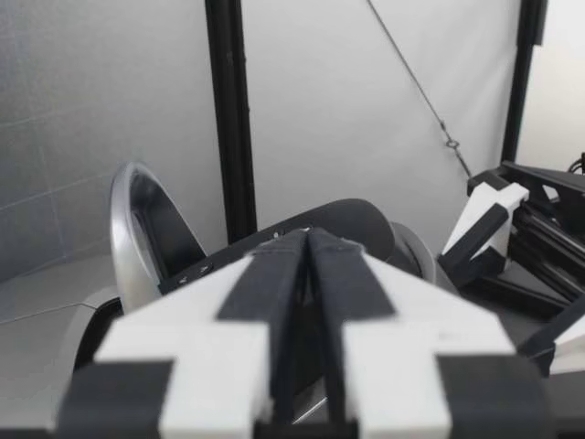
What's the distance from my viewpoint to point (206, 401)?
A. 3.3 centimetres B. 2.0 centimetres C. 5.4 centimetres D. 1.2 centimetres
C
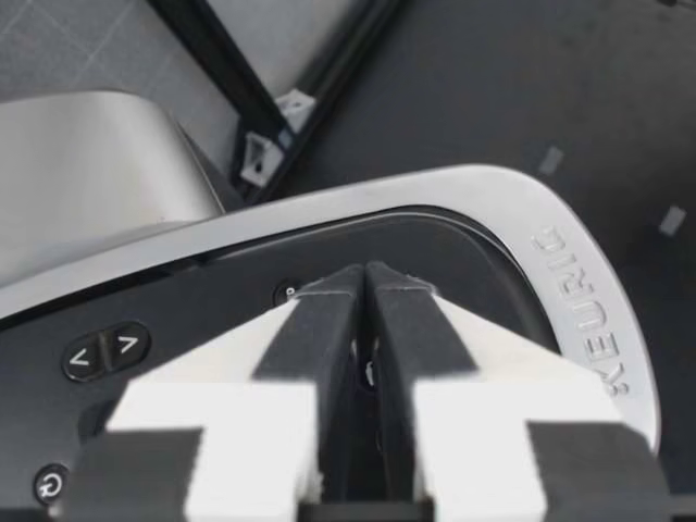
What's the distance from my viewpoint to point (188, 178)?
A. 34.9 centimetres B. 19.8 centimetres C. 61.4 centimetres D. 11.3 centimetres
B
